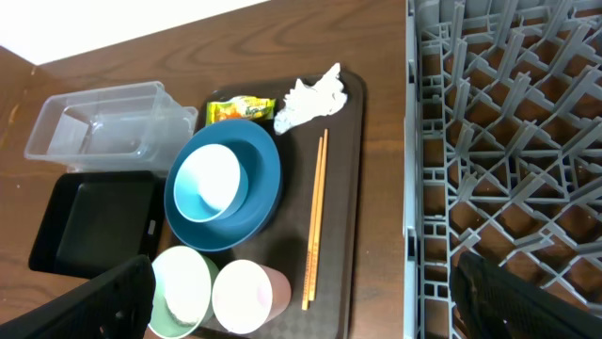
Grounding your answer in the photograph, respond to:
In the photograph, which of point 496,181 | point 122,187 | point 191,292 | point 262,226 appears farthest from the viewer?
point 122,187

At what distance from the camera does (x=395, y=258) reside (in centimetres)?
37.5

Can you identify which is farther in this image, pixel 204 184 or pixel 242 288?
pixel 204 184

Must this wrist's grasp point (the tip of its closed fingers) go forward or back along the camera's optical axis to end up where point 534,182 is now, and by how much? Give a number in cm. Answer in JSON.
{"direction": "forward", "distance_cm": 17.9}

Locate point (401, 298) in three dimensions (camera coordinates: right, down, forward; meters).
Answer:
(0.122, 0.154, 0.359)

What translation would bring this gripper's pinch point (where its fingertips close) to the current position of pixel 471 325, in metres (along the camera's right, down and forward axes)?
(0.048, 0.009, -0.011)

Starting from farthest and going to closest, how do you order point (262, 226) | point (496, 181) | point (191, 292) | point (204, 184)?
point (204, 184) > point (191, 292) > point (262, 226) > point (496, 181)

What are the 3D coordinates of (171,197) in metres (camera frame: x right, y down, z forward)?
(-0.199, 0.046, 0.479)

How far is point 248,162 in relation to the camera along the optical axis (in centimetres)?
49.6

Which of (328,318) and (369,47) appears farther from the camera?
(369,47)

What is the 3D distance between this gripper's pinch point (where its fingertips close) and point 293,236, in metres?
0.342

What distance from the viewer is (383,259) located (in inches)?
14.97

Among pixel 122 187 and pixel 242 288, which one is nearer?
pixel 242 288

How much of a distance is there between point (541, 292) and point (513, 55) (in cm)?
36.6

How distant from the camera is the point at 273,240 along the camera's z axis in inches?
17.30

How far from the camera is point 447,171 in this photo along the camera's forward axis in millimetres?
372

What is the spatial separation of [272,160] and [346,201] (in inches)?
4.94

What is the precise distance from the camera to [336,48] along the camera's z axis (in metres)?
0.513

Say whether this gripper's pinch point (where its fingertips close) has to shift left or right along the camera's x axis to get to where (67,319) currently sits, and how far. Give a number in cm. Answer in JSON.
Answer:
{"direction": "left", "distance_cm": 4.9}

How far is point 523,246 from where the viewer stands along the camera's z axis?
304 millimetres

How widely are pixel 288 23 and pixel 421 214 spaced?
0.426 m

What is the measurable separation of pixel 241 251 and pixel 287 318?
11.5 centimetres

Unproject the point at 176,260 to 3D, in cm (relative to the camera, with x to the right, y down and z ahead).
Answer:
(-17.9, 13.6, 44.7)

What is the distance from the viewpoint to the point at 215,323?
1.419 ft

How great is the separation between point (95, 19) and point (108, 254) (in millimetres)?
543

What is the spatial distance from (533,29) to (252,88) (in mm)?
409

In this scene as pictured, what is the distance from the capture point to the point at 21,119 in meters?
0.831
